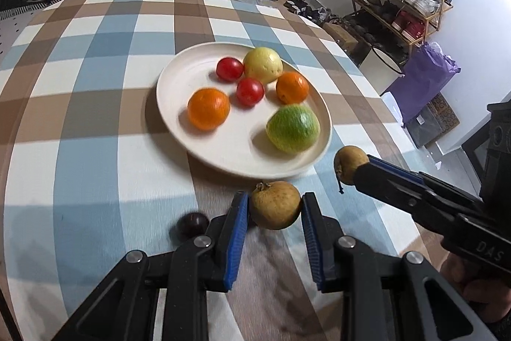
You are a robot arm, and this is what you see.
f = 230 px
How wide is the brown round fruit at pixel (276, 202), so I know how far to open the claw? Tell me briefly.
About 2.6 centimetres across.

Next, the distance between the brown round fruit at pixel (276, 202) and the cream plate at pixel (238, 148). Tell me briefly.
approx 11.3 centimetres

distance camera the purple bag at pixel (428, 69)
Tell me briefly.
It's about 107.0 centimetres away.

i need the depth for the cream plate at pixel (238, 148)
Tell me briefly.
It's roughly 21.8 centimetres from the lens.

Which has more distance from the camera: the brown round fruit at pixel (276, 202) or the shoe rack at pixel (432, 21)? Tell me briefly.
It would be the shoe rack.

